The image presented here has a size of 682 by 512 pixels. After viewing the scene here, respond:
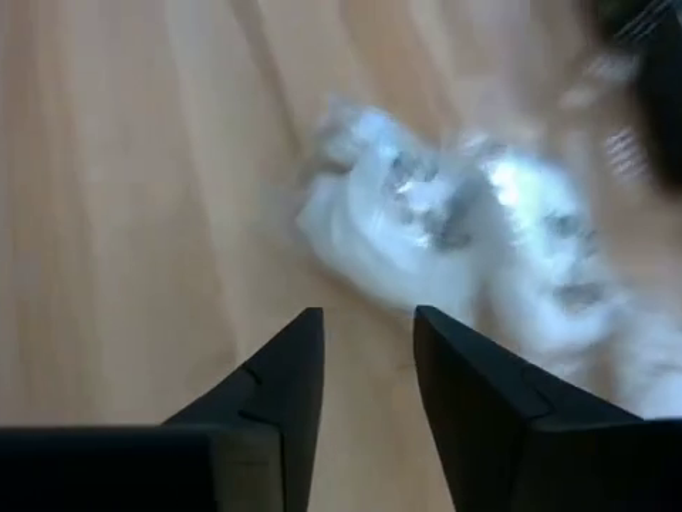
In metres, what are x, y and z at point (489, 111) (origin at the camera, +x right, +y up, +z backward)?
(0.076, 0.074, -0.238)

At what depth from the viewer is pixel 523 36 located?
272 mm

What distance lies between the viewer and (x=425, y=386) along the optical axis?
0.315 ft

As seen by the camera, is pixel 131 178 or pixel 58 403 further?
pixel 131 178

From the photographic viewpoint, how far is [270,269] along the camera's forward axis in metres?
0.176

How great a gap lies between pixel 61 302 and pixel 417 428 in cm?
12.9

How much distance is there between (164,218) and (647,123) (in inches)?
10.30

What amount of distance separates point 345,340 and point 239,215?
0.211 feet

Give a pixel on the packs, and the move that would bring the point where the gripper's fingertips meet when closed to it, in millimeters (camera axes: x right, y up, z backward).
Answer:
(452, 226), offset (31, 28, -57)

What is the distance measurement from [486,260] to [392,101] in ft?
0.339

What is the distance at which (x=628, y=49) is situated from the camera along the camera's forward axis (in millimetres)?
287

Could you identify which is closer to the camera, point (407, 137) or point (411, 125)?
point (407, 137)

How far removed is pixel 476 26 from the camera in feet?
0.875

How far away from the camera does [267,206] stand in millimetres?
187

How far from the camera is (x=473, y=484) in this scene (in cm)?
7.4

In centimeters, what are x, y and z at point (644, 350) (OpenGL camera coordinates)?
(11.2, -3.5, -17.2)

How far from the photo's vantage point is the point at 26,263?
158 millimetres

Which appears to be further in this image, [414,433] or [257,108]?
[257,108]
